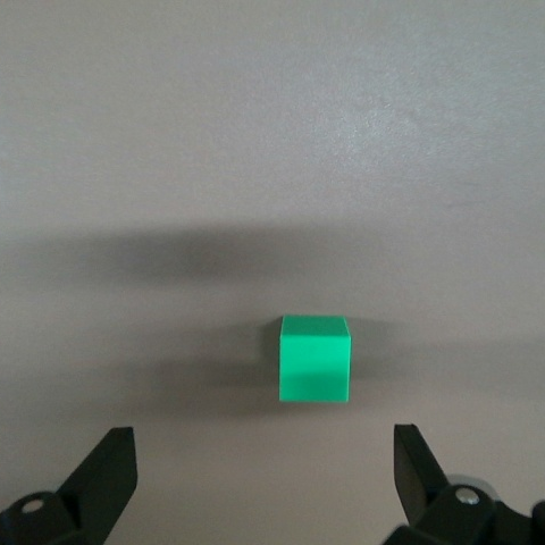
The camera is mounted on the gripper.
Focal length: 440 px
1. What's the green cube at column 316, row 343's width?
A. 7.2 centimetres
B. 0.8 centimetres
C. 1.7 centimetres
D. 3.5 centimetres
D.
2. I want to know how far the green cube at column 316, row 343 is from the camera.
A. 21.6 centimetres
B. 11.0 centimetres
A.
